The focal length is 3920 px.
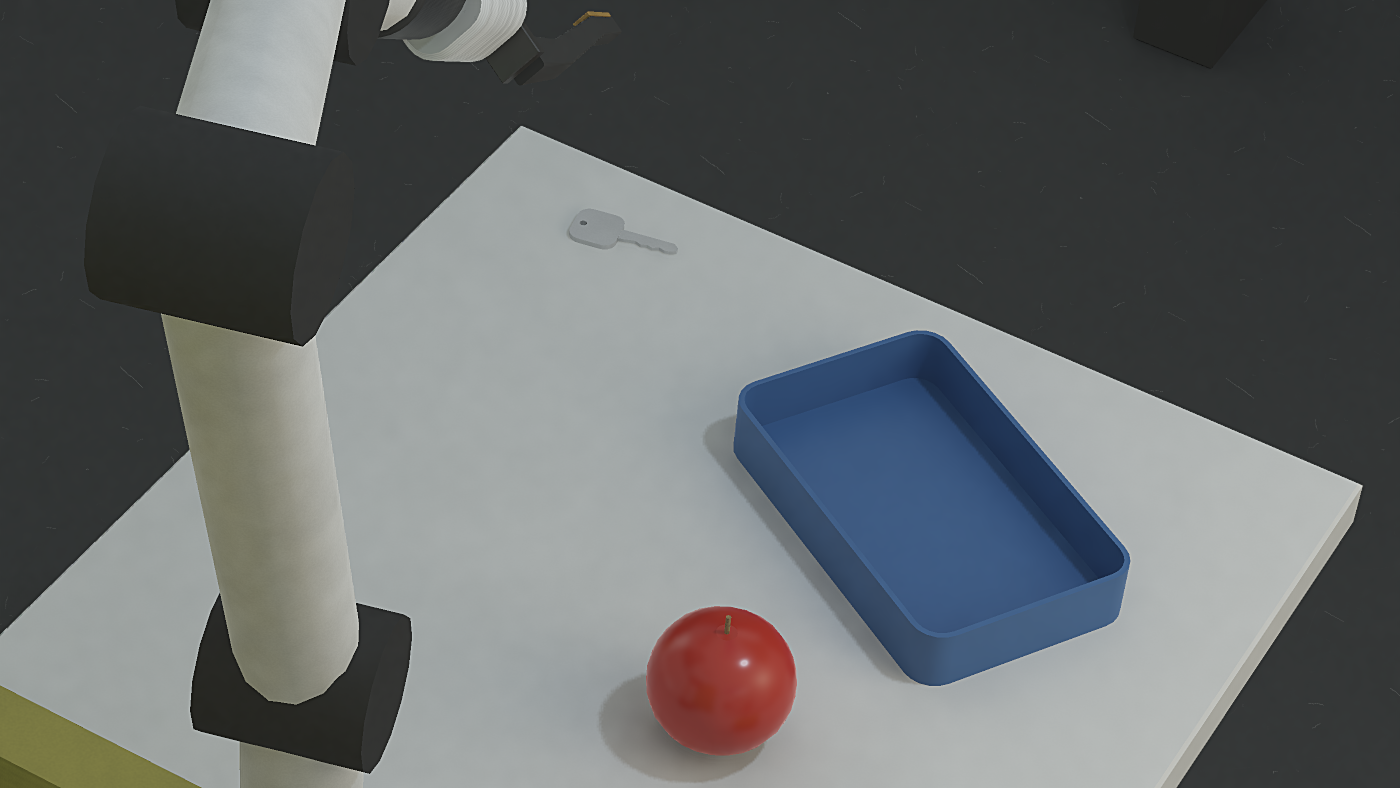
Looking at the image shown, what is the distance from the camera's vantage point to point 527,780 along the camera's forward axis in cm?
182.0

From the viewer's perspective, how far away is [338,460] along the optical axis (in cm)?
196.7

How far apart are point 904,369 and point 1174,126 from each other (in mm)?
1218

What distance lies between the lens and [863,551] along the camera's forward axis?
194.3 centimetres

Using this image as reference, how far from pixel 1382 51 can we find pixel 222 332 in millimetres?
2120

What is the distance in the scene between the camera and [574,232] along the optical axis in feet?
6.91

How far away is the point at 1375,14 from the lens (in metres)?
3.33

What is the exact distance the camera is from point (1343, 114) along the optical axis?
3.23m

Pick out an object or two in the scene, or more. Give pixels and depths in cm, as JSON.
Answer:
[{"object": "key", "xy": [611, 232], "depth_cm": 210.8}]

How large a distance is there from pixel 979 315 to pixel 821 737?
1188 mm

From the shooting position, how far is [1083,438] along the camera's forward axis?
6.628 ft

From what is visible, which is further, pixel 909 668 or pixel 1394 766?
pixel 1394 766

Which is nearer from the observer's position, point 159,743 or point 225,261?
point 225,261

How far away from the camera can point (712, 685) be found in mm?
1797

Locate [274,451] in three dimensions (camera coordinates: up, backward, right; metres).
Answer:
(-0.020, -1.396, -0.151)

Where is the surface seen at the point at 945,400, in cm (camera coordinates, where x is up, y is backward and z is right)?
(-0.3, -202.9, 12.7)

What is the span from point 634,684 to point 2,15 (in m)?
1.50

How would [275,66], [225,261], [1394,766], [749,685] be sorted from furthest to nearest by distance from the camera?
[1394,766]
[749,685]
[275,66]
[225,261]
